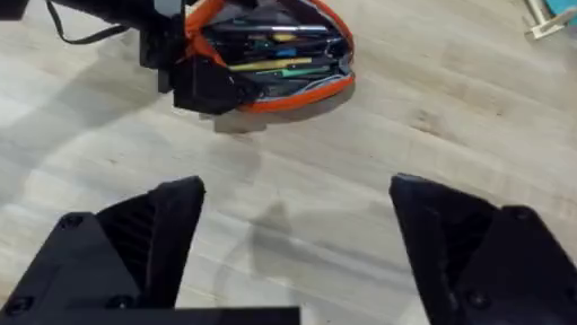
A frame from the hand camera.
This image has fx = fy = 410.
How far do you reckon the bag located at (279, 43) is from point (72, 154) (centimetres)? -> 28.1 cm.
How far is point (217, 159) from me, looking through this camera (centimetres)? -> 50.8 cm.
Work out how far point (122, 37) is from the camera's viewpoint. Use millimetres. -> 517 mm.
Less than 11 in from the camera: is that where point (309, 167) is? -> No.
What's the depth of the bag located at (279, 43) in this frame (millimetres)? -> 482 mm.
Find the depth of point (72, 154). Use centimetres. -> 49.9 cm.
